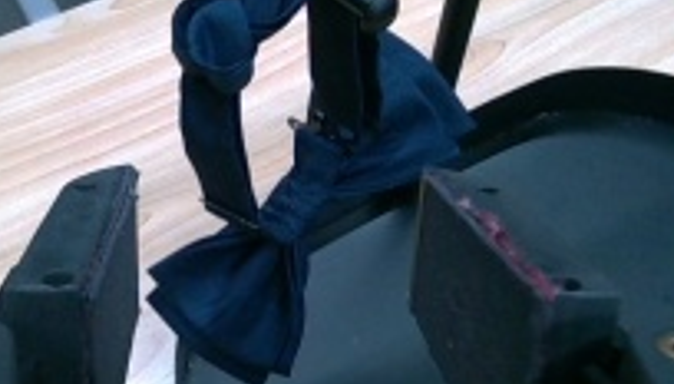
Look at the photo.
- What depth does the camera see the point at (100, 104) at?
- 0.380 metres
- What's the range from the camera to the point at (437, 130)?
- 0.230 metres
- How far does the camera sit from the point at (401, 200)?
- 0.346 metres
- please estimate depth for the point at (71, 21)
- 0.423 metres
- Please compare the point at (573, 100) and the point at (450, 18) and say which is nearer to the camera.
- The point at (450, 18)
